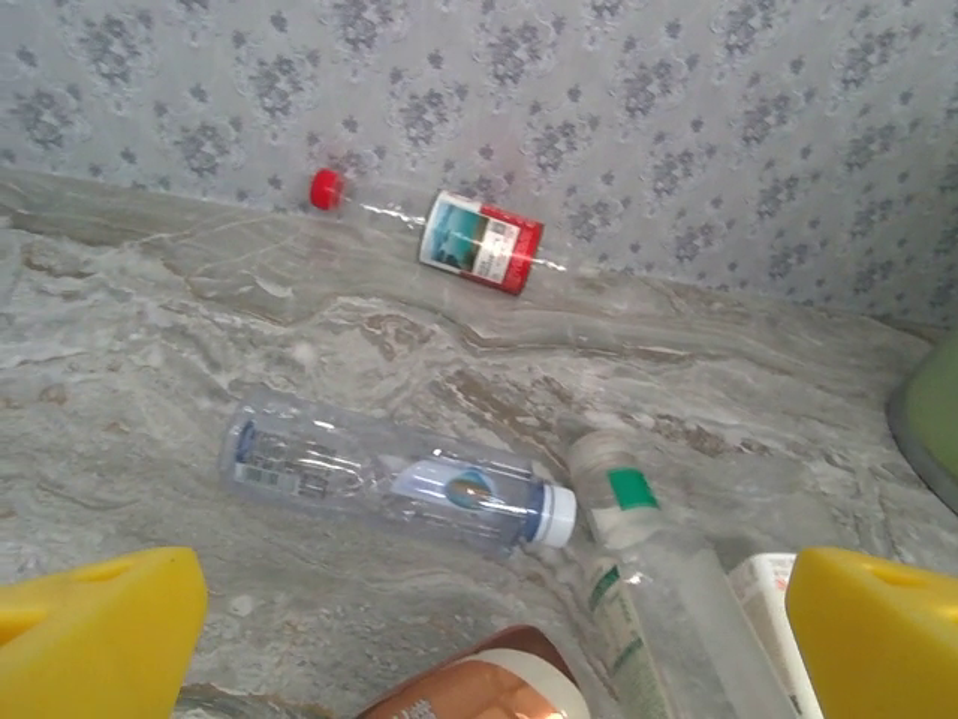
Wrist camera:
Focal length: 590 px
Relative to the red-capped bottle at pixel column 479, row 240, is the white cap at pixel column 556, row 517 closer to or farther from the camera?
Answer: Closer.
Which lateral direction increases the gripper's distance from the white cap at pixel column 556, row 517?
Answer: Left.
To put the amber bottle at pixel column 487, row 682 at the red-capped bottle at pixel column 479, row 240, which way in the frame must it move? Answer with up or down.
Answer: Up.
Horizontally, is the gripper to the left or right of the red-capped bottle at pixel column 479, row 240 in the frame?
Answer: Right.
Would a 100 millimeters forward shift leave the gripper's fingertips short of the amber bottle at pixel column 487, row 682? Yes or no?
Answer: No.
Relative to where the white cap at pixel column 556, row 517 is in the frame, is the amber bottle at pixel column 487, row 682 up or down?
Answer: Down.
